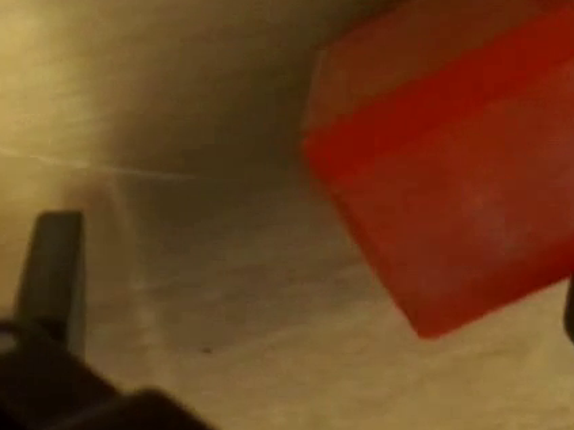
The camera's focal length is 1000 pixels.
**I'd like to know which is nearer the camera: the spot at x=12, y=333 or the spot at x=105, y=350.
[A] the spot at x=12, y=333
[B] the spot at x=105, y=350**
[A] the spot at x=12, y=333

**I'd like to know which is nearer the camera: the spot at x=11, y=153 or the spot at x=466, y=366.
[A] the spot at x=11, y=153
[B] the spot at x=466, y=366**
[A] the spot at x=11, y=153

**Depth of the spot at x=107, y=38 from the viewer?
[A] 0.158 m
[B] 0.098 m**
[A] 0.158 m

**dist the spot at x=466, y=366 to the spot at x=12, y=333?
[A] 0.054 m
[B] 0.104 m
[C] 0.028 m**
[B] 0.104 m

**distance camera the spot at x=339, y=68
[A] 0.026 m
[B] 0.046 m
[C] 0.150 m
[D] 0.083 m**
[C] 0.150 m

